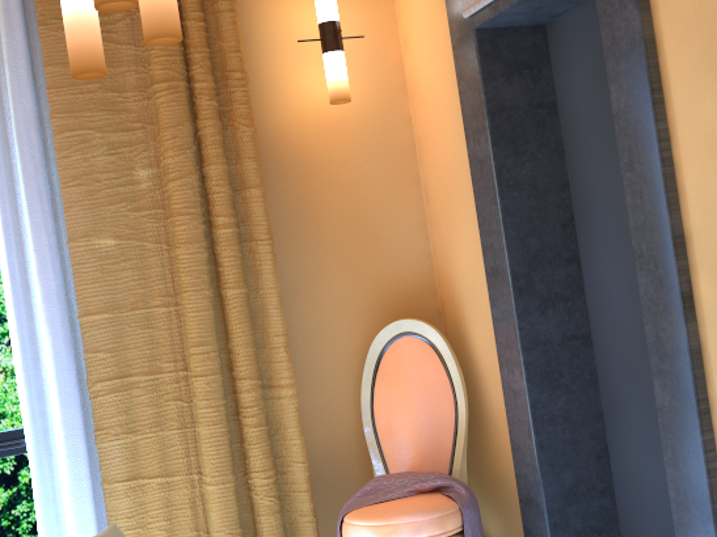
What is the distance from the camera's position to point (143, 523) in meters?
4.37

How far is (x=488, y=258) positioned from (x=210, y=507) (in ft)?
4.56

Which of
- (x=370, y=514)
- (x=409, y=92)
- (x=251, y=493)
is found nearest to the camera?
(x=370, y=514)

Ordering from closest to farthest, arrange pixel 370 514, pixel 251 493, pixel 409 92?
1. pixel 370 514
2. pixel 251 493
3. pixel 409 92

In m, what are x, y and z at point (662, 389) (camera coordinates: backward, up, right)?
(-3.25, -0.34, 0.86)

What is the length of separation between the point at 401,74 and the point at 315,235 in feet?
2.58

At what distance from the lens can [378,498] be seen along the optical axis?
428 cm

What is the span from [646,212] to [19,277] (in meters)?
2.33

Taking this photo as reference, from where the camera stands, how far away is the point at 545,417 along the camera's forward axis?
4135 millimetres

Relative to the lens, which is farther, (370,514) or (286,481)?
(286,481)

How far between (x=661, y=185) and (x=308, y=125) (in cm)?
198

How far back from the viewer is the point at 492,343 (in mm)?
4445

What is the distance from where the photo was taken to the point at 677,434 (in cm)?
321

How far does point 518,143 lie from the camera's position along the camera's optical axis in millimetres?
4151

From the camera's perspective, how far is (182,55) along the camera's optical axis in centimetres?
443

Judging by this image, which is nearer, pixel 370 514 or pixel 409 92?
pixel 370 514

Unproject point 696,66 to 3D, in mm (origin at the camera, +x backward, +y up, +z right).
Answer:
(-2953, 523, 873)

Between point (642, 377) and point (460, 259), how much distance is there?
3.29ft

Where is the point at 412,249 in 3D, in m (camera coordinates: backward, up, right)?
(-4.87, 0.08, 0.23)

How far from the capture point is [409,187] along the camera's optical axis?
489 centimetres

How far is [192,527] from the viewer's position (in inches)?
173

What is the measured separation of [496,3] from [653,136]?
1025mm
